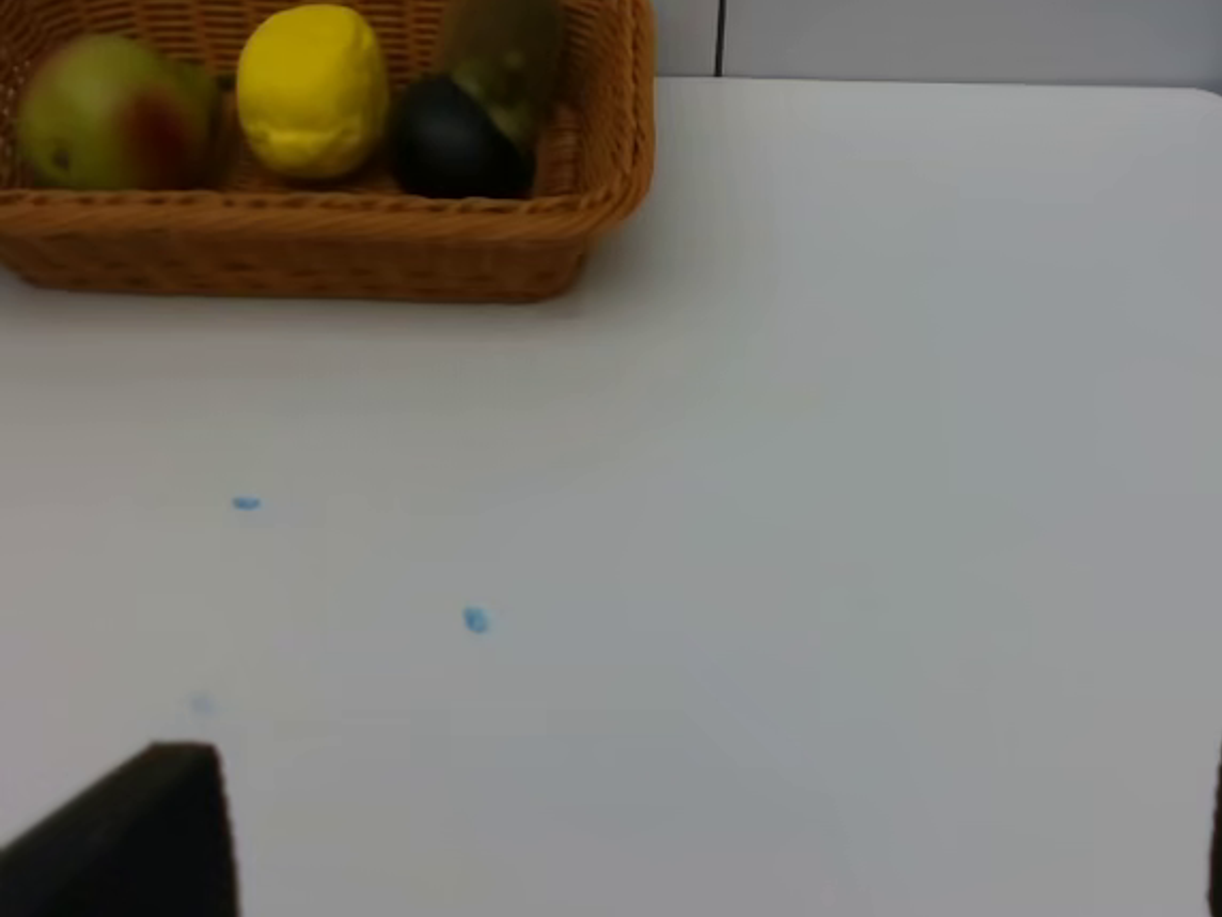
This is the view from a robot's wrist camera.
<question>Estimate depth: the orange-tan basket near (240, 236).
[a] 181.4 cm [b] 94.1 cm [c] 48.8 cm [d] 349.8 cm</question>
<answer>c</answer>
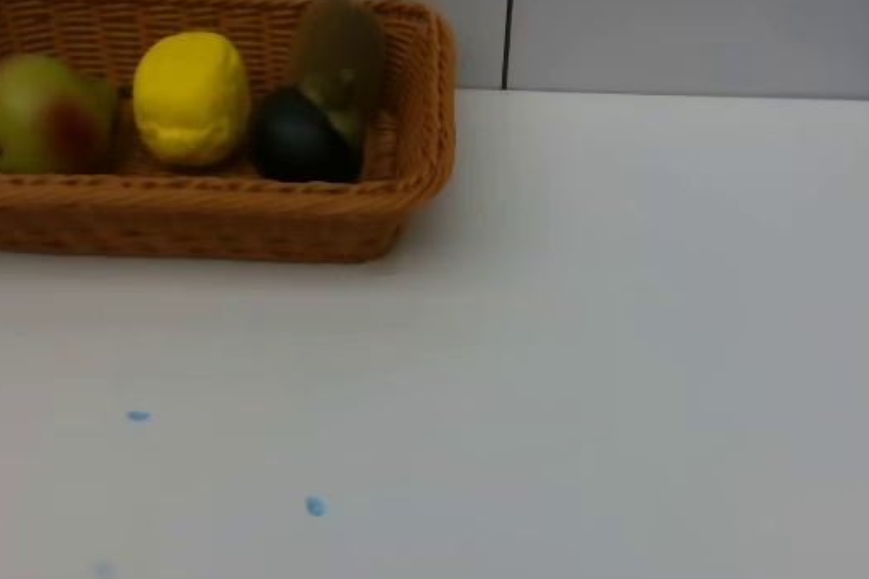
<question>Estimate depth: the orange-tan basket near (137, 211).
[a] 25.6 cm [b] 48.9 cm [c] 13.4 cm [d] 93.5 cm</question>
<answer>b</answer>
